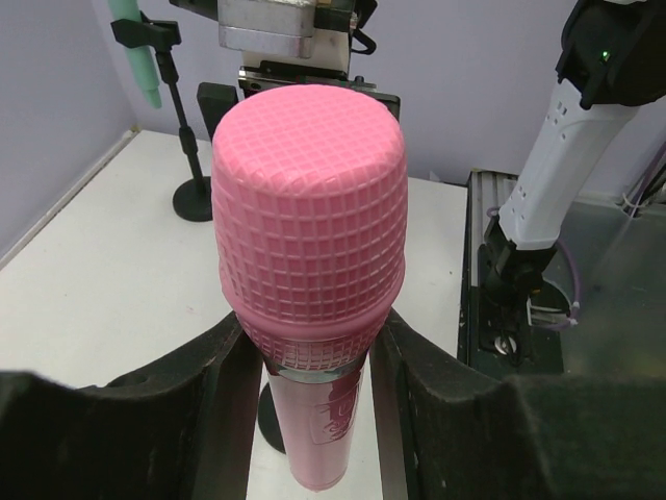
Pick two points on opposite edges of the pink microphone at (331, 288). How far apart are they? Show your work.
Physical size ≈ 4.0 cm
Edges: (222, 288), (400, 288)
Size in the image = 400 − 222 = 178 px
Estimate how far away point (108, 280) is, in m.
0.62
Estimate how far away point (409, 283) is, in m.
0.64
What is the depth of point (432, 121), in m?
0.76
